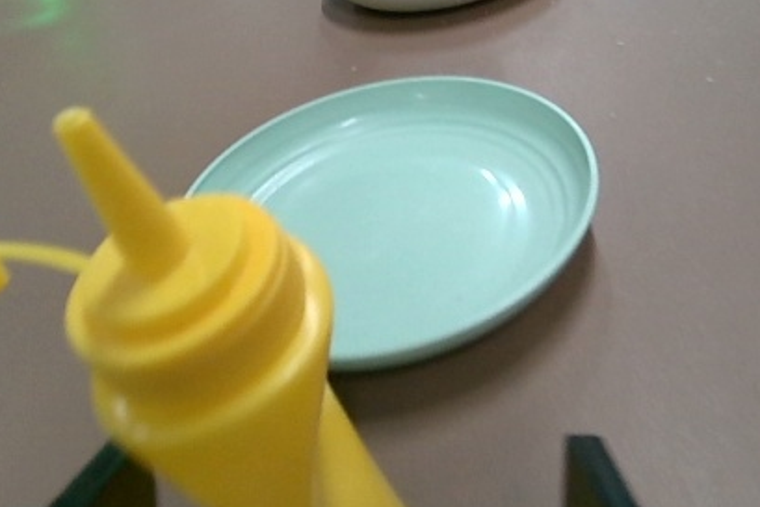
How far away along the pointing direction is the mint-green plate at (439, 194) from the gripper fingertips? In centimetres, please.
The mint-green plate at (439, 194) is 19.6 cm ahead.

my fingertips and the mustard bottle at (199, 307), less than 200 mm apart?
Yep.

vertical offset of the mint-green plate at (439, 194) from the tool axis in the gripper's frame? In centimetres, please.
You'd move 3.5 cm up.

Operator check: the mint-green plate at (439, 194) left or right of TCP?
I'm going with right.

